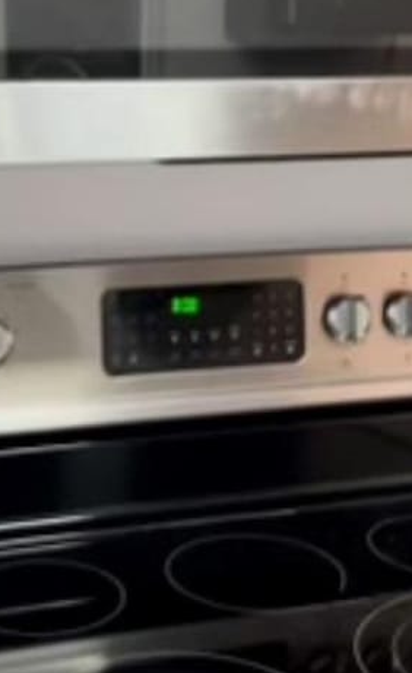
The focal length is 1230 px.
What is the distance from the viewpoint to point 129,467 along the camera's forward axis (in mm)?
1326

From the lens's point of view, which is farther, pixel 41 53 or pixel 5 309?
pixel 5 309

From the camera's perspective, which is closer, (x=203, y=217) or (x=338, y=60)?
(x=338, y=60)

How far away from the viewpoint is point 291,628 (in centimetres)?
115

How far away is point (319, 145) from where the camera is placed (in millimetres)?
1008

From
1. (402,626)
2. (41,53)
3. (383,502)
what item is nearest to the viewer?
(41,53)

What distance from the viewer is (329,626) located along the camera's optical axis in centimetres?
116

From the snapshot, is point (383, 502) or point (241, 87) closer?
point (241, 87)

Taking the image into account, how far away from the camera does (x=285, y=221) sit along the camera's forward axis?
140cm

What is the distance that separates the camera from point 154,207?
4.41 feet

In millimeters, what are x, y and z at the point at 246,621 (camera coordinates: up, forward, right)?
(-260, 1165, 36)

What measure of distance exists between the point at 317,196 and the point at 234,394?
0.25m

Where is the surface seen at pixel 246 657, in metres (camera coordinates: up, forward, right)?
(-0.27, 1.09, 0.03)

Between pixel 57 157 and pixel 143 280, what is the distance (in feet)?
1.23

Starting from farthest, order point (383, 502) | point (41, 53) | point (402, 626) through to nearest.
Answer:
point (383, 502) → point (402, 626) → point (41, 53)

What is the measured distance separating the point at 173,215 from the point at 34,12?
18.5 inches

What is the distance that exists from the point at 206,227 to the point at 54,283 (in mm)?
206

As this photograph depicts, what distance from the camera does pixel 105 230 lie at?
1.33 metres

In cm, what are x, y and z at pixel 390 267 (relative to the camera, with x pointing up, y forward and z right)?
(8, 137, 20)

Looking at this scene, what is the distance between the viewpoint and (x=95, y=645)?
3.64ft

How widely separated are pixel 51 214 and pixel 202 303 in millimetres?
187

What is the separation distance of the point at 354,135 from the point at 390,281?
0.39m

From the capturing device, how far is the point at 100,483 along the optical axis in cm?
132
